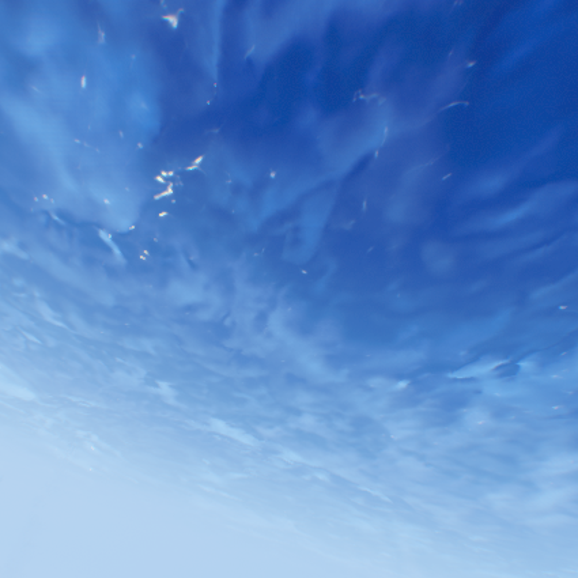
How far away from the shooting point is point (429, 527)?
95.7 ft

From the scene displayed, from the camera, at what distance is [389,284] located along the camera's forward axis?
1049 cm

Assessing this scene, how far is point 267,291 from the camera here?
11819mm

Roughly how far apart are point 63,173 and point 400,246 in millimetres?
7735

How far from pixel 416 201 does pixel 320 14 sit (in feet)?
11.6

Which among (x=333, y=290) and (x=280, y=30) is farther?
(x=333, y=290)

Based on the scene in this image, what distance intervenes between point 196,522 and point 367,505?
51.7 m

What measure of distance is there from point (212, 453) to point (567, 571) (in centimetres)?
2615

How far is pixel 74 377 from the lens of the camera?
71.3 feet

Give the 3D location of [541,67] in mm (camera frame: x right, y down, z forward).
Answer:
(3322, -2880, 6437)

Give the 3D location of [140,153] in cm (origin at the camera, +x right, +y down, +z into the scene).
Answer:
(-306, -271, 905)

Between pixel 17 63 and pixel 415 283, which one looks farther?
pixel 415 283

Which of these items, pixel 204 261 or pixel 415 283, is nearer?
pixel 415 283

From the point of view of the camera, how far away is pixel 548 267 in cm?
904

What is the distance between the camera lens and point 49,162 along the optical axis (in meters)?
9.84

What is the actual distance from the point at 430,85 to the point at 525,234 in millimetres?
3469

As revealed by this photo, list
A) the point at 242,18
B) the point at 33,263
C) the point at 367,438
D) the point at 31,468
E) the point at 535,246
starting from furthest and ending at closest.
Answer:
the point at 31,468
the point at 367,438
the point at 33,263
the point at 535,246
the point at 242,18

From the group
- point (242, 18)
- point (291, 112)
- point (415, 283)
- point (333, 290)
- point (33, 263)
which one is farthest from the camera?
point (33, 263)

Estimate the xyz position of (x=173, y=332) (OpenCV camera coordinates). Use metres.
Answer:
(-4.12, 1.60, 15.02)

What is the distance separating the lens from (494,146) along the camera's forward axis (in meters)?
7.40

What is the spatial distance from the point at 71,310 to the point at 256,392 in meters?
7.79

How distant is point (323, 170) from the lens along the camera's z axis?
843cm

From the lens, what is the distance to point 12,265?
13.9 metres
